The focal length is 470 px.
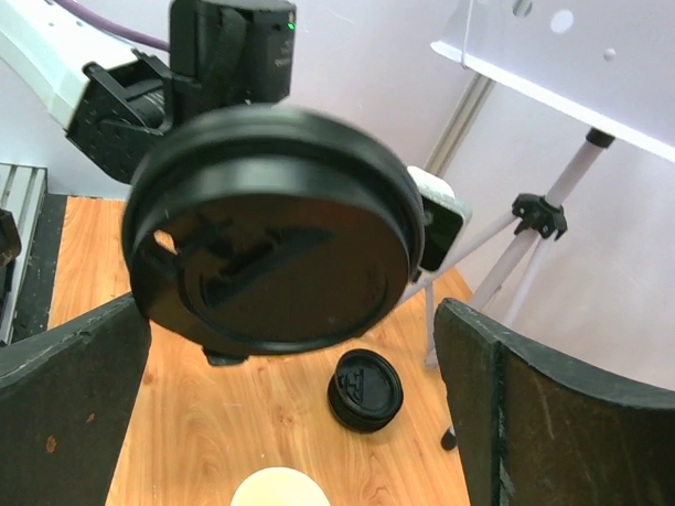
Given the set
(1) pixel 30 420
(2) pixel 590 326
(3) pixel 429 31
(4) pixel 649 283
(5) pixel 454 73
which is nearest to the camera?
(1) pixel 30 420

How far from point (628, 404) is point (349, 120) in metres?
0.850

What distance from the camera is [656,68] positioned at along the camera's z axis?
0.410 m

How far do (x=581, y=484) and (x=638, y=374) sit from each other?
0.689 meters

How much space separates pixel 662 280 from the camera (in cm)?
62.4

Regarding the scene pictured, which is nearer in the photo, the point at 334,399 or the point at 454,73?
the point at 334,399

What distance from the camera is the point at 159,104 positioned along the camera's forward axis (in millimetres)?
303

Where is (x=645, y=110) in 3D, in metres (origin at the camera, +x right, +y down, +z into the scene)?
(0.266, -0.123, 0.420)

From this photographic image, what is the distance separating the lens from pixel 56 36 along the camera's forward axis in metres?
0.286

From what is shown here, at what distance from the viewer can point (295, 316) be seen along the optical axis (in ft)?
0.445

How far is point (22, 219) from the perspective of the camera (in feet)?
2.177

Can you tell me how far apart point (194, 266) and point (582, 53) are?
1.496 feet

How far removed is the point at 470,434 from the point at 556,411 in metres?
0.045

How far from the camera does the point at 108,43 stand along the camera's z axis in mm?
306

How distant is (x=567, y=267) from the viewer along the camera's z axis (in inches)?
29.36

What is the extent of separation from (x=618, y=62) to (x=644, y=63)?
20 millimetres

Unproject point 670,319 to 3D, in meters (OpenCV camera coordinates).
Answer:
(0.416, 0.083, 0.614)

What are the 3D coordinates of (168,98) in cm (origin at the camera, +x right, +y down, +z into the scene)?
(-10.2, -9.3, 27.9)

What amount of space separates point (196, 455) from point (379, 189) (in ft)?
1.604

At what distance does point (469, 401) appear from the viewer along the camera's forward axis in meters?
0.118

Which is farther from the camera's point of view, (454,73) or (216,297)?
(454,73)

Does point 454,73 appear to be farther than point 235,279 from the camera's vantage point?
Yes

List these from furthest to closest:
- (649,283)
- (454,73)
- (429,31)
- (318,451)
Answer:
1. (454,73)
2. (429,31)
3. (649,283)
4. (318,451)
